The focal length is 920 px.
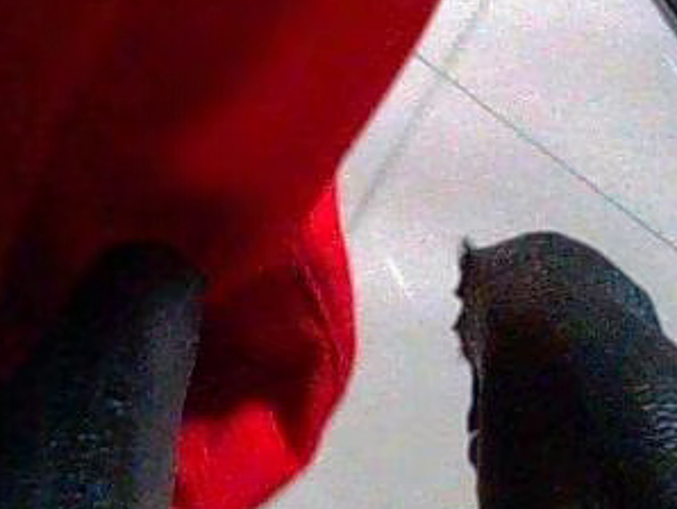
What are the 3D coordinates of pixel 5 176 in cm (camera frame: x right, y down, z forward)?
(-3.2, -0.8, 8.6)

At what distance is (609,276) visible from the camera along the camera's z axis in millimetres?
90

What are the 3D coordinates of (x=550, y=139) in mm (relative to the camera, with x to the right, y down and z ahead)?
(205, -114, 913)

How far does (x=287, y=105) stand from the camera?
91 millimetres

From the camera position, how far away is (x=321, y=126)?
95mm

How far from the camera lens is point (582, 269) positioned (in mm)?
90

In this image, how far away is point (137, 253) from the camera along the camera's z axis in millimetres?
89

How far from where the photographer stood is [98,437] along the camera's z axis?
6.6 cm

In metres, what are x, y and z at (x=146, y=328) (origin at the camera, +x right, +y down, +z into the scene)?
(-0.017, 0.006, 0.079)

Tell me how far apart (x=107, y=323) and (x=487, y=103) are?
85.4cm

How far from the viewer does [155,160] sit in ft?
0.301

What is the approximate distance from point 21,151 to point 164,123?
0.014m

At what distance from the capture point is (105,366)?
72mm

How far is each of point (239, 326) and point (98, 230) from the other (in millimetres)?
27

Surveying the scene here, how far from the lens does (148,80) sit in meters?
0.085
